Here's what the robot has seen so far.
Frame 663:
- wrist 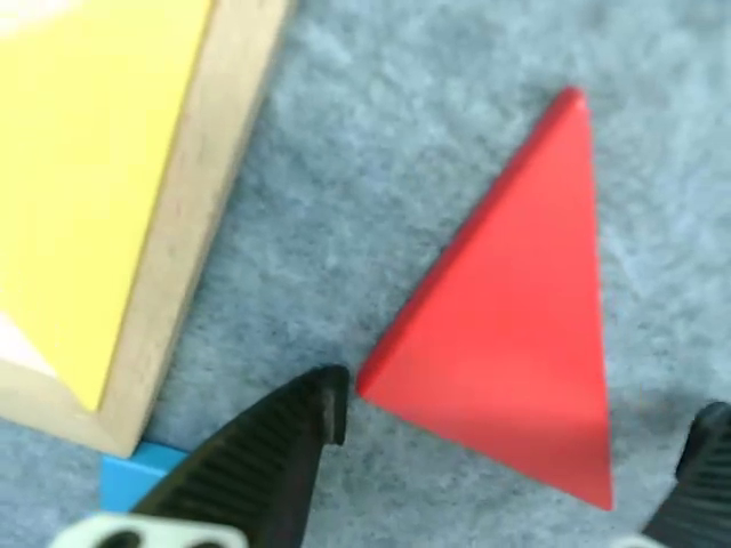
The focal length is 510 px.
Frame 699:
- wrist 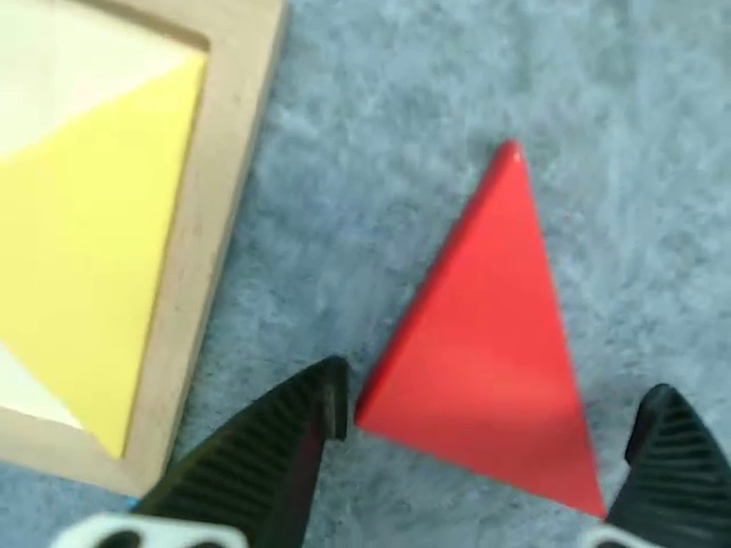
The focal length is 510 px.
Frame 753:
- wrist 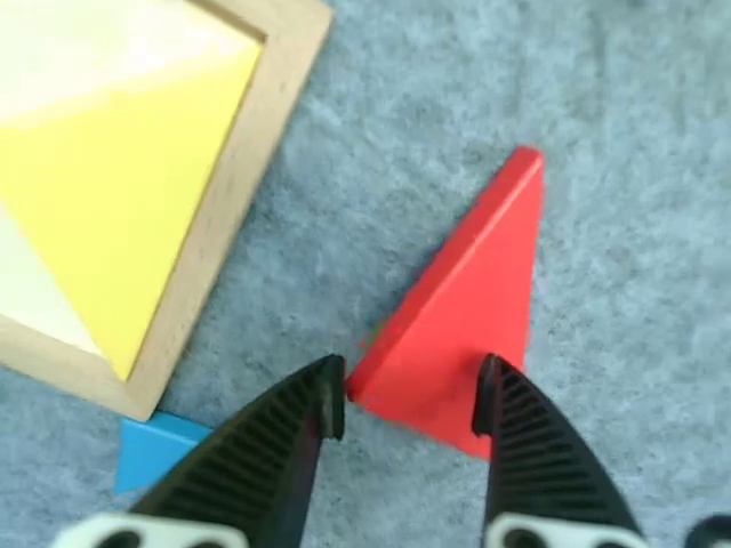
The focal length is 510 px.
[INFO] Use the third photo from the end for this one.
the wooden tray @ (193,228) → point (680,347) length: 9.7 centimeters
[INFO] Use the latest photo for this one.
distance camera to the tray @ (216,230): 11.8 centimeters
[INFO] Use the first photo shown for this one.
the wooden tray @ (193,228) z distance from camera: 8.8 centimeters
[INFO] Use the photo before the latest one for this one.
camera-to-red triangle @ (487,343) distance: 10.6 centimeters
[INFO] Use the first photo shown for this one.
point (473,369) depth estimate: 10.2 centimeters
